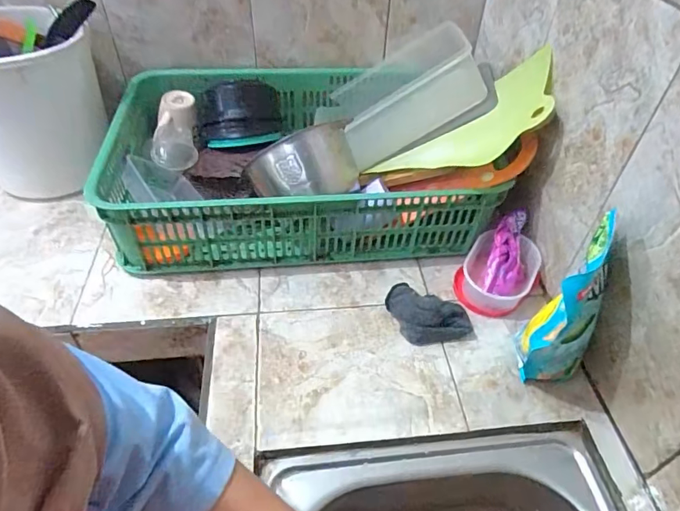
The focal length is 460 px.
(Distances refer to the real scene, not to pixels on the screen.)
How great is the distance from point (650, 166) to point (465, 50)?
0.339 m

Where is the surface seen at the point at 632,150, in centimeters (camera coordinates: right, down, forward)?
(32.4, -11.7, 50.2)

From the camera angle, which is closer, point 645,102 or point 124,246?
point 645,102

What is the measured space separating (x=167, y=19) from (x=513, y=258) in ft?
2.334

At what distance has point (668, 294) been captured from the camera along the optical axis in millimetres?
462

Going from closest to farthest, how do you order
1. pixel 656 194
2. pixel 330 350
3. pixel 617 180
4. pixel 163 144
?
pixel 656 194, pixel 617 180, pixel 330 350, pixel 163 144

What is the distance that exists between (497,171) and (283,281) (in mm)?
356

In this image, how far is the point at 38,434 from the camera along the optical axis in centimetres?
24.3

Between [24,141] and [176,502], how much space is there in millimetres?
669

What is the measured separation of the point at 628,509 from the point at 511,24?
708 mm

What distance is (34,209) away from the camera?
782mm

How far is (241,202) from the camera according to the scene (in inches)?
24.03

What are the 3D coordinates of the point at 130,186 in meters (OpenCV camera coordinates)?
(-0.312, -0.103, 0.692)

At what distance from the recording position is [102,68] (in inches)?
33.75

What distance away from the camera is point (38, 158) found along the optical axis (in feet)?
2.538

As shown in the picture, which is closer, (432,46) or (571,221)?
(571,221)

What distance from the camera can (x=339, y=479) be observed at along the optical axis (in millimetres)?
533

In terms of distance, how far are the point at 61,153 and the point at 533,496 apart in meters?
0.855

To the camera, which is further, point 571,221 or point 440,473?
point 571,221

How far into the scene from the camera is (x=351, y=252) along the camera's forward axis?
0.727 m

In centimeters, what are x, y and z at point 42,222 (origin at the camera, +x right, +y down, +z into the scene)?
(-48.2, -5.4, 75.8)

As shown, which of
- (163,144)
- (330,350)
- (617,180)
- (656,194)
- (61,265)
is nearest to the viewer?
(656,194)

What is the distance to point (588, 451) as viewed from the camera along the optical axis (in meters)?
0.556
